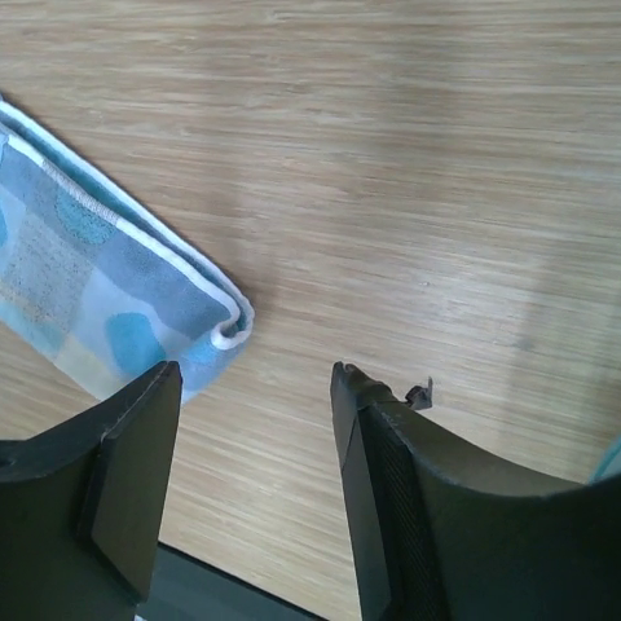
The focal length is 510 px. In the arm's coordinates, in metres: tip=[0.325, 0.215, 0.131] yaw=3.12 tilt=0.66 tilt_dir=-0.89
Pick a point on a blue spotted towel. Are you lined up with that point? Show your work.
Blue spotted towel: pixel (49, 245)
Going straight down, the gripper lands at: (366, 266)
Error right in the image ≈ -0.193 m
Error up in the image ≈ -0.008 m (as if seen from straight overhead; perspective puts the point's pixel above the landing spot)
Image right, in the arm's axes = (cos(yaw), sin(yaw)) = (cos(3.12), sin(3.12)) = (-1.000, 0.022)
Image up, in the arm's axes = (-sin(yaw), cos(yaw)) = (-0.022, -1.000)
Move = error right × image right + error up × image up = -0.193 × (-1.000, 0.022) + (-0.008) × (-0.022, -1.000) = (0.193, 0.004) m
New position = tip + move = (0.325, 0.215) + (0.193, 0.004) = (0.518, 0.219) m
Length of the move = √(0.193² + 0.004²) = 0.193 m
Lined up (within 0.02 m)? 0.193 ≥ 0.02, so no
